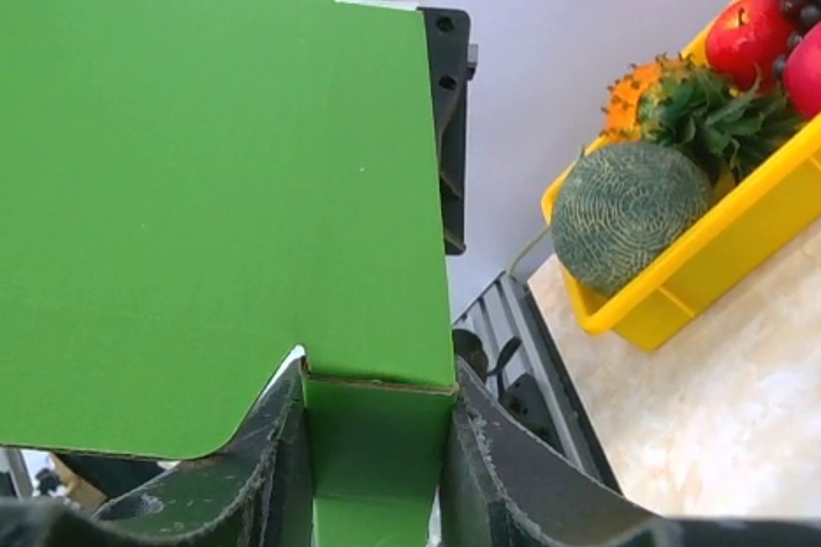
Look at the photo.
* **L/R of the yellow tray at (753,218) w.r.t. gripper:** right
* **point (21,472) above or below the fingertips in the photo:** below
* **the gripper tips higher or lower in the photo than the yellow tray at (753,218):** lower
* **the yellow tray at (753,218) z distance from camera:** 45 cm
